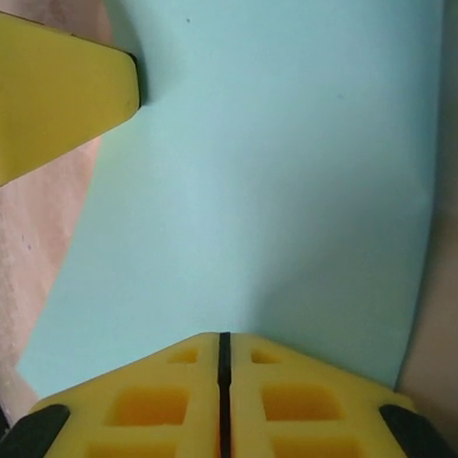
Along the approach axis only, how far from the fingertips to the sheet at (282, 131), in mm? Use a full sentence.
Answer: Depth-wise, along the approach, the sheet at (282, 131) lies in front of the fingers by 6 millimetres.
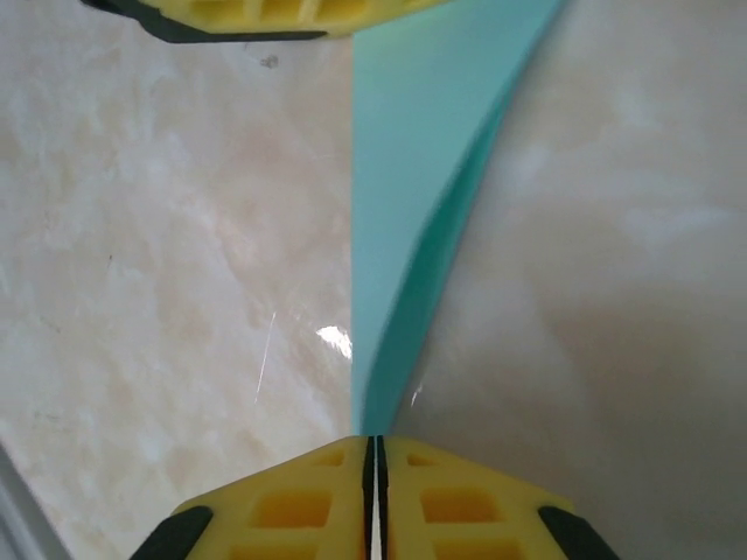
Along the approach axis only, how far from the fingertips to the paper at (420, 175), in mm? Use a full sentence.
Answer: Depth-wise, along the approach, the paper at (420, 175) lies in front of the fingers by 31 millimetres.
